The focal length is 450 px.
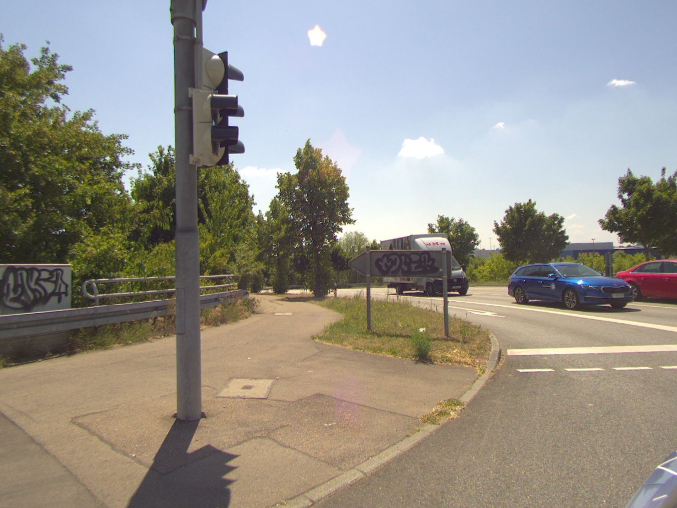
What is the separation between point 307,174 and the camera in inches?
1051

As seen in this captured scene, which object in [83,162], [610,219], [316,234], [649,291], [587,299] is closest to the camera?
[83,162]

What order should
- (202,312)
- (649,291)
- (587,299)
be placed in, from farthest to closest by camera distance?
(649,291), (587,299), (202,312)

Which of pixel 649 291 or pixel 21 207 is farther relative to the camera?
pixel 649 291

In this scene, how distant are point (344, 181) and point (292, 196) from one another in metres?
2.92

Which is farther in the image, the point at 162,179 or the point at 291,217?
the point at 291,217

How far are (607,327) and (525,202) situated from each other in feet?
138

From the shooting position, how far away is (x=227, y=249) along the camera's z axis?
15.5 meters

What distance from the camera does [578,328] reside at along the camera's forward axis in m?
10.0

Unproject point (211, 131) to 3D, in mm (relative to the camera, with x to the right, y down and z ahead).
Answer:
(-1156, -1080, 4041)

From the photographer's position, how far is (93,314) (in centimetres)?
723

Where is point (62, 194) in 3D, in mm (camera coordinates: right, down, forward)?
(-5623, -1165, 8848)

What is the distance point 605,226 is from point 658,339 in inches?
1247

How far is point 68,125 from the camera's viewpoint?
924cm

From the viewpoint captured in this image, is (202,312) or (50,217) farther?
(202,312)

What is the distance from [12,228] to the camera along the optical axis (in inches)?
277

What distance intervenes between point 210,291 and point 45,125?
505 centimetres

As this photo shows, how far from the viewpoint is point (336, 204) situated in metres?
24.2

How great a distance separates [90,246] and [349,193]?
18.2 m

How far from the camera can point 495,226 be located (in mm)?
50797

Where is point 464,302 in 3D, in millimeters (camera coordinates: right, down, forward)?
(4863, 1812, 18121)

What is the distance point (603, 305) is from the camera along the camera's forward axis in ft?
49.0

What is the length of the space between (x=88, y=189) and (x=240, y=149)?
6.42m
